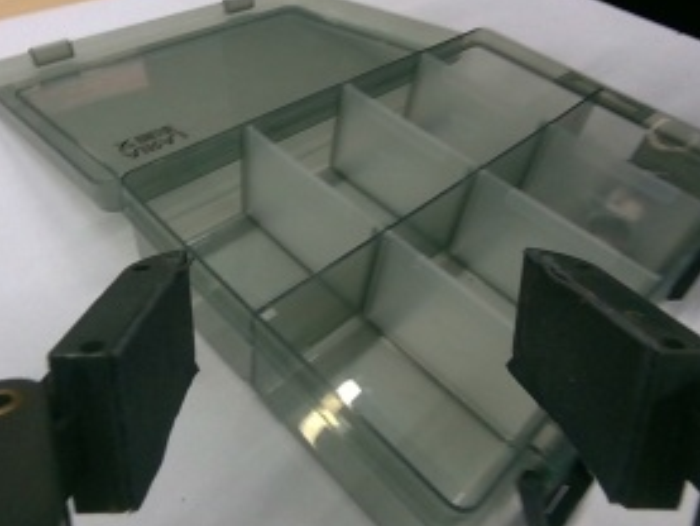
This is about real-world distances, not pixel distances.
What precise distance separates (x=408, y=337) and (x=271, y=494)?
0.06m

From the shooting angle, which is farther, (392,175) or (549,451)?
(392,175)

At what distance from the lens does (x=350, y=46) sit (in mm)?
322

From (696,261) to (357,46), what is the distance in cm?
21.3

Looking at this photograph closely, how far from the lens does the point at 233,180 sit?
0.665 ft

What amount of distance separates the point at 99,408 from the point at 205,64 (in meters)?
0.26

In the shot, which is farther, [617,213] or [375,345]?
[617,213]

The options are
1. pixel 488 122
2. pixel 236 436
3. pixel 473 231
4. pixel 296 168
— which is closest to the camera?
pixel 236 436

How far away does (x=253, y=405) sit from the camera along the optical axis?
162mm

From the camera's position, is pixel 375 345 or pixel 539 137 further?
pixel 539 137

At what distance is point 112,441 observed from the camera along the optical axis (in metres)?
0.07

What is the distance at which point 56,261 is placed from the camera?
185mm

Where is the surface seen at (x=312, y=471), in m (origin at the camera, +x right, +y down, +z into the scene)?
(-0.011, 0.058, 0.153)

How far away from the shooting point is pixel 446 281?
6.06 inches

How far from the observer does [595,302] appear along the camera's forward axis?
83 mm

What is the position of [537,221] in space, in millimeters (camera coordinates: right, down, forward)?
(60, -14, 181)

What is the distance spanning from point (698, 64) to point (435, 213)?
29.6cm

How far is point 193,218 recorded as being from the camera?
0.649 feet

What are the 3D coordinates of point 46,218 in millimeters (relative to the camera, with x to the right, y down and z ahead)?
(-114, -17, 198)

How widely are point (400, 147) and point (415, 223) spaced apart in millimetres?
44

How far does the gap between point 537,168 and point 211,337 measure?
0.476 feet

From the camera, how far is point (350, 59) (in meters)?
0.31

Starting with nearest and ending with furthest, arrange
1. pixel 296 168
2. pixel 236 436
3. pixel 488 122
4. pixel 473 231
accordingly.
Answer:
pixel 236 436
pixel 296 168
pixel 473 231
pixel 488 122
